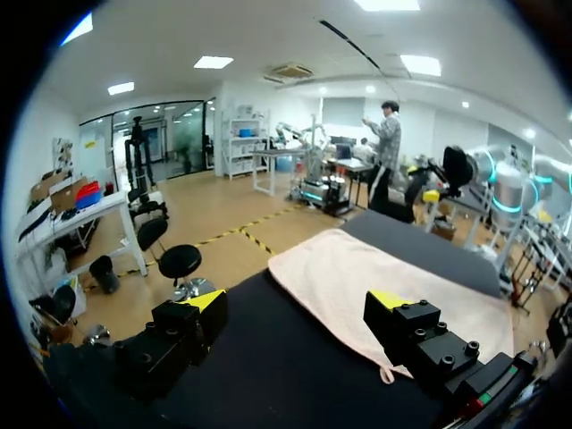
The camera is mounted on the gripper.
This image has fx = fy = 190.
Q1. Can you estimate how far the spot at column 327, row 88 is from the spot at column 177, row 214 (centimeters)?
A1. about 378 centimeters

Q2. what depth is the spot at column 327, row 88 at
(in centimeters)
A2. about 334 centimeters

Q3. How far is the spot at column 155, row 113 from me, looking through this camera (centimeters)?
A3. about 275 centimeters

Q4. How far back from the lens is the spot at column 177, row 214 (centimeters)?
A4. about 225 centimeters

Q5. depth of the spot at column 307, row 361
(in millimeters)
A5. about 245 millimeters

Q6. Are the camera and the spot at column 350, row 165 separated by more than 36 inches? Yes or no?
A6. yes

